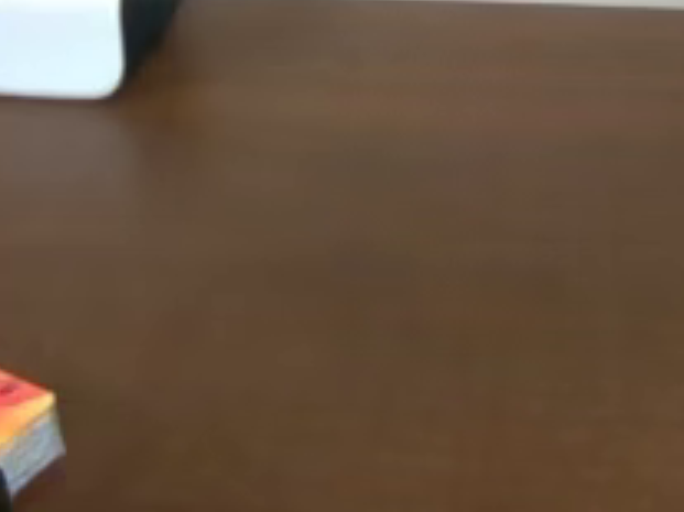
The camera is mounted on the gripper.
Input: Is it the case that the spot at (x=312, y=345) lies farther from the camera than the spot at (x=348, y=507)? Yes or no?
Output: Yes.
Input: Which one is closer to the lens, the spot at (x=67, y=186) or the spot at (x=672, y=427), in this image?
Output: spot at (x=672, y=427)
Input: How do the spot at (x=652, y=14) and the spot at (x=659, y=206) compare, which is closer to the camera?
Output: spot at (x=659, y=206)
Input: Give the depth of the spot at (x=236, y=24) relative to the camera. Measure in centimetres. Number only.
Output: 60.5
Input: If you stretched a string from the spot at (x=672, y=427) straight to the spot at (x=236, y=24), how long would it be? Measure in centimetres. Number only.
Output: 36.4
